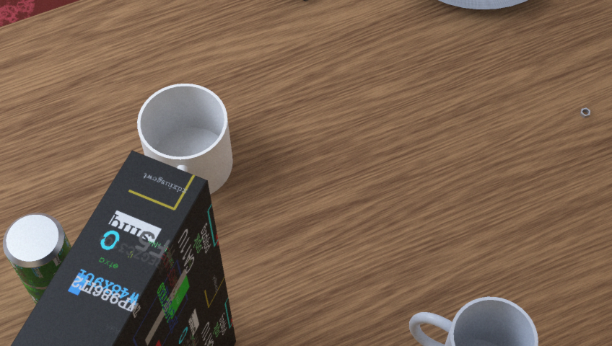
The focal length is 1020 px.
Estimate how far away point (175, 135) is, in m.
1.087
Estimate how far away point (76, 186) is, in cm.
106.1
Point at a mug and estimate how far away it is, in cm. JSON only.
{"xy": [188, 132], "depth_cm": 108.9}
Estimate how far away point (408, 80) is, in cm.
112.6
